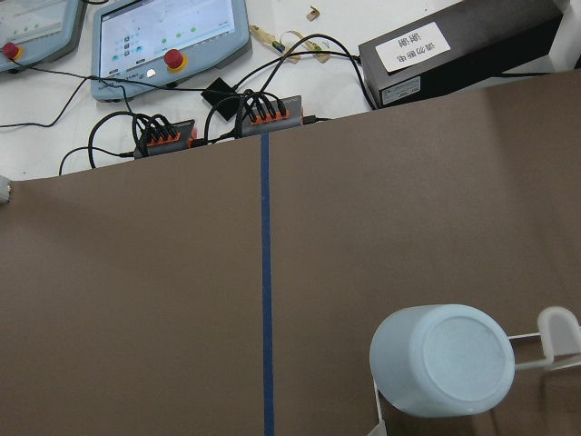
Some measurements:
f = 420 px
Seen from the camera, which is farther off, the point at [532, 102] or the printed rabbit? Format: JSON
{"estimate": null}

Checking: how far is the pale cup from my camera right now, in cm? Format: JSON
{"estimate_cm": 22.6}

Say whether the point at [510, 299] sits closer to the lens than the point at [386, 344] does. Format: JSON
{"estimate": false}

